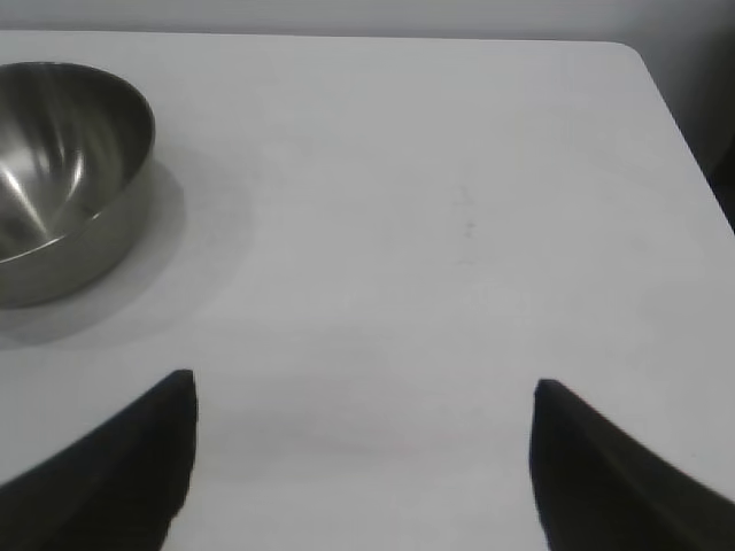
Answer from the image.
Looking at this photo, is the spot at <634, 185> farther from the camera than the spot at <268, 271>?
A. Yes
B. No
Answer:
A
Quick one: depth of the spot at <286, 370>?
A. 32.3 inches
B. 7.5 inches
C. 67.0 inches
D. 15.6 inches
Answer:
D
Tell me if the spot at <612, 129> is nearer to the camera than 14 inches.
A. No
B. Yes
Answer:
A
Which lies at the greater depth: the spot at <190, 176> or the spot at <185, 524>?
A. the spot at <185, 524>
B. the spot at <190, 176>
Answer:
B
